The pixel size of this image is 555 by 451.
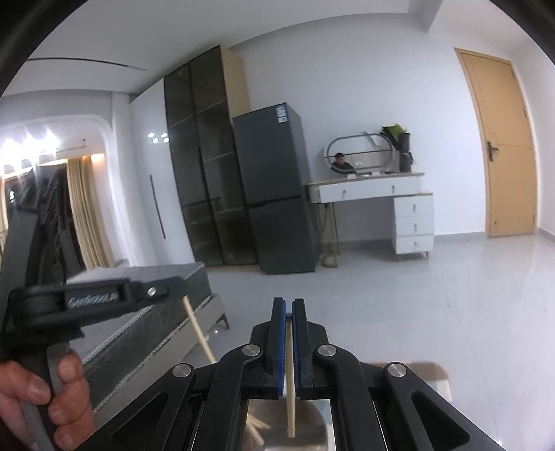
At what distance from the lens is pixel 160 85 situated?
1.998 meters

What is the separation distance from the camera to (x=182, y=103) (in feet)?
6.429

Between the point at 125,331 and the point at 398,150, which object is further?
the point at 398,150

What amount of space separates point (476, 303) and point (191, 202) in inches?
100.41

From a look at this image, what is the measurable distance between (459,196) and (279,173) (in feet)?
5.978

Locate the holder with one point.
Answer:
(304, 444)

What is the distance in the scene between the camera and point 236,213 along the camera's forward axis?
2.061 meters

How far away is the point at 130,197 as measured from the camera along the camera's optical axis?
2.328 metres

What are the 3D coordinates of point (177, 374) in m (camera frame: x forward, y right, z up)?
(0.060, -0.036, -0.050)

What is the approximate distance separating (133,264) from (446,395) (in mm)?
3114

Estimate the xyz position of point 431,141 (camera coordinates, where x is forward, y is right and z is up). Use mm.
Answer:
(1707, 1470, 855)

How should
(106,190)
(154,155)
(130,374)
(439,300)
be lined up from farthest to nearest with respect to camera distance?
(106,190)
(154,155)
(439,300)
(130,374)

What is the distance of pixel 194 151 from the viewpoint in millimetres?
2047

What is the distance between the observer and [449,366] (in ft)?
1.997

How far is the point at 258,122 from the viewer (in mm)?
1682

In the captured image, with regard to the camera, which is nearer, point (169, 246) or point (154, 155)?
point (154, 155)

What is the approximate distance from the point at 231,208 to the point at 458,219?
230.5 cm

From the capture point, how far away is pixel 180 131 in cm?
204.4
